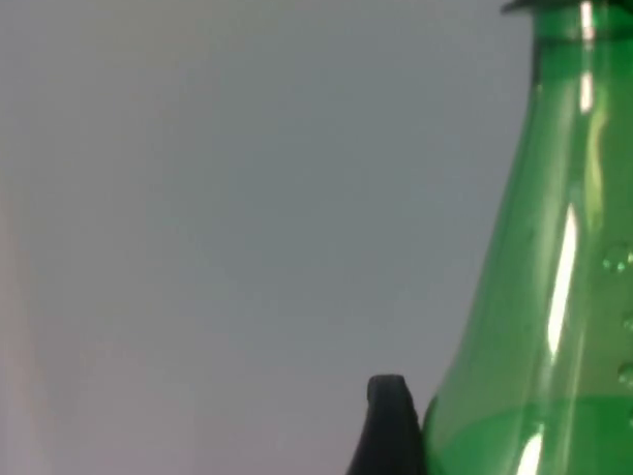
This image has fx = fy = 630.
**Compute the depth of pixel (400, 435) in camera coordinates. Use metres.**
0.091 metres

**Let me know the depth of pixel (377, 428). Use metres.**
0.093 metres

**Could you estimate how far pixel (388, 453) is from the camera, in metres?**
0.085 metres

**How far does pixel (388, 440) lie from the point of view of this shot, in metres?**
0.089 metres

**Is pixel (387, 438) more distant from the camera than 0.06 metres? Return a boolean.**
true

